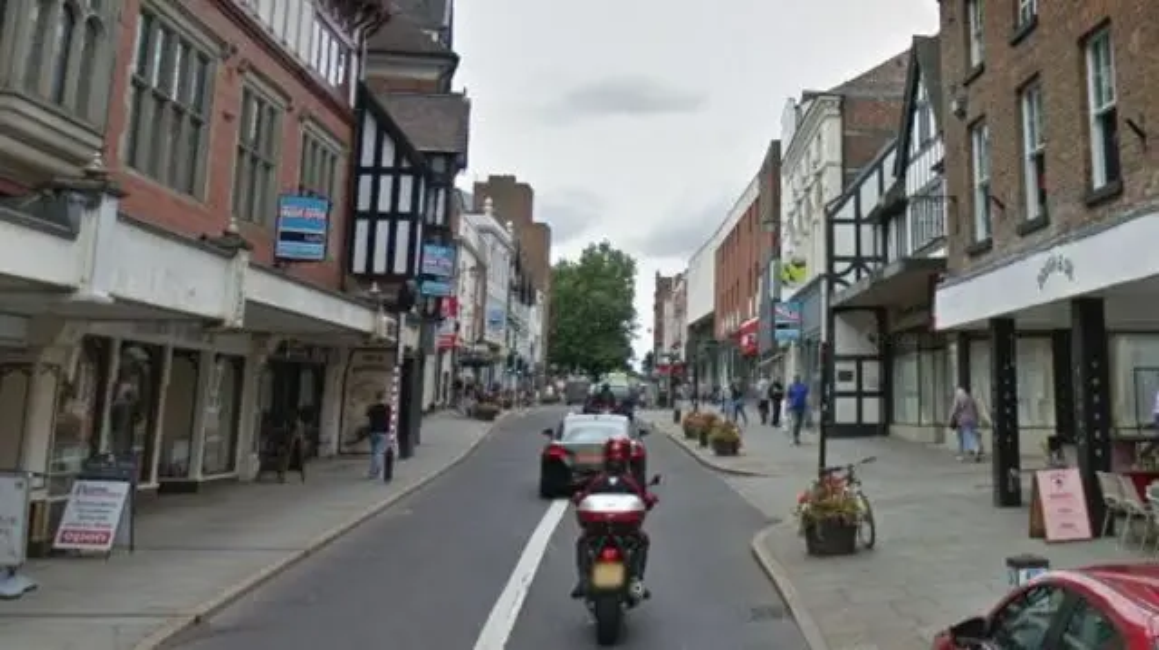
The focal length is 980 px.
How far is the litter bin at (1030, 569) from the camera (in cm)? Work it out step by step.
Opposite edges: (1005, 565), (1050, 565)
Physical size ~ 29.6 cm
Apparent size = 1050 - 1005 = 45 px
Distance = focal length * physical size / apparent size = 980 * 29.6 / 45 = 644.6 cm
